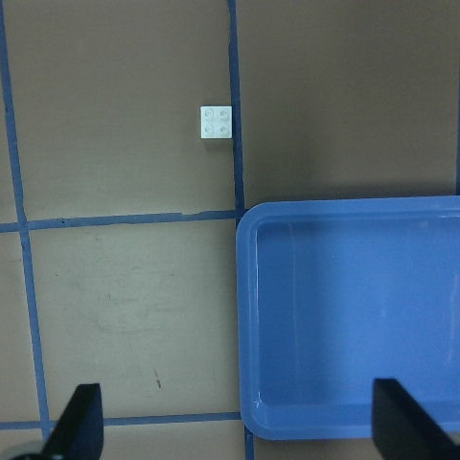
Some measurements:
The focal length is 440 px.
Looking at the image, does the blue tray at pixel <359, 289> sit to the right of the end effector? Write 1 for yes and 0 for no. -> 1
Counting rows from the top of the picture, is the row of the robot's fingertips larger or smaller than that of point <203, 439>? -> The row number is smaller for the robot's fingertips.
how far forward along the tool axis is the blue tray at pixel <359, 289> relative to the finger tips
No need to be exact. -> That'd be 34 cm.
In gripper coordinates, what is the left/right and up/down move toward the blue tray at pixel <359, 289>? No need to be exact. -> Go 17 cm to the right and 5 cm down.
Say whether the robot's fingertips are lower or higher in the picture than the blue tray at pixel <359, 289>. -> The robot's fingertips are lower in the picture.
